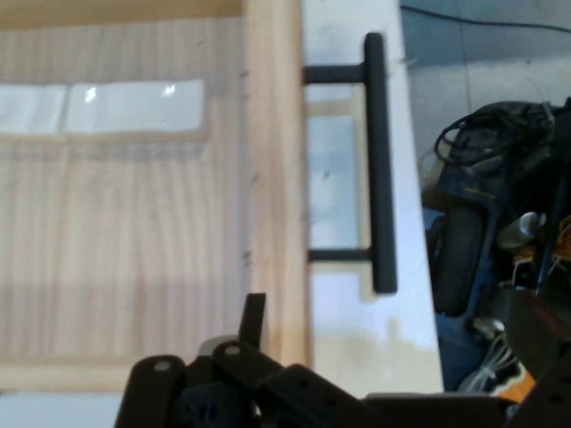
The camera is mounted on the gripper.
* **point-to-point distance the handle @ column 378, row 160–the surface at column 457, row 177:** 52.0cm
* **point-to-point distance the surface at column 336, row 197–the surface at column 115, row 164:** 17.2cm
* **point-to-point distance the surface at column 277, row 27–the surface at column 404, row 110:** 14.9cm
* **point-to-point distance the surface at column 99, row 109–the surface at column 374, row 146:** 20.3cm
* **the handle @ column 378, row 160 depth estimate:** 37.4cm
